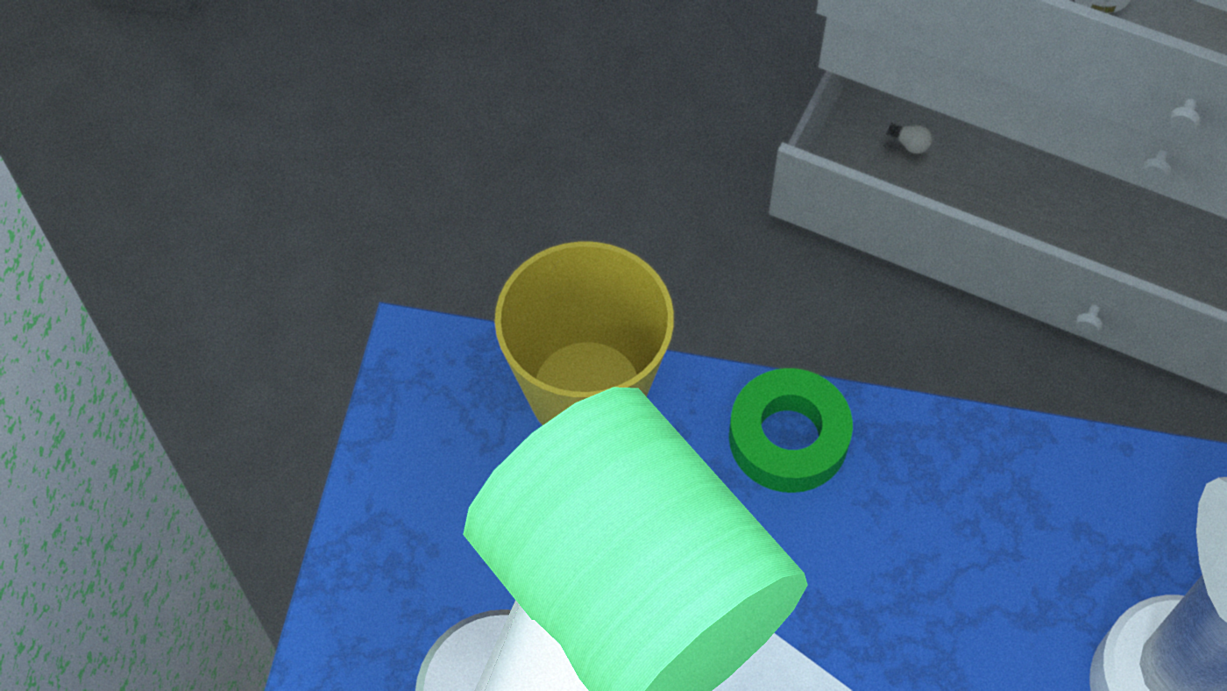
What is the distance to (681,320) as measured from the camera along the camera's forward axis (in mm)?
1912

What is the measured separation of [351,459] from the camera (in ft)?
2.92

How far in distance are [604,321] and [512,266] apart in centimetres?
105.3

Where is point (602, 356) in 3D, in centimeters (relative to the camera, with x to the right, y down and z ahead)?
(-0.6, 0.6, 91.5)

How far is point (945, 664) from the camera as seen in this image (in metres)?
0.84

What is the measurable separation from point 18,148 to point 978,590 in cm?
151.8

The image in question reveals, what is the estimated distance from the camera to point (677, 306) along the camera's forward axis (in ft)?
6.30

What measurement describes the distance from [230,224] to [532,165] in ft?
1.18

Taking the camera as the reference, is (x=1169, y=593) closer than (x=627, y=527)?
No

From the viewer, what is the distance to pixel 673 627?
405 millimetres

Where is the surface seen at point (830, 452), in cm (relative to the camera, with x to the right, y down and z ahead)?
(11.2, 5.5, 87.1)

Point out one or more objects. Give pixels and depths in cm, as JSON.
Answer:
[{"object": "cup", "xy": [583, 324], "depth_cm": 90.8}]

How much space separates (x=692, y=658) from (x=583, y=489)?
4.9 cm

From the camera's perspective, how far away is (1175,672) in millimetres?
762

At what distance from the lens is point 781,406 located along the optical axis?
0.90 metres

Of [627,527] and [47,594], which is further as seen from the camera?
[47,594]

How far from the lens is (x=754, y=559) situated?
416 mm
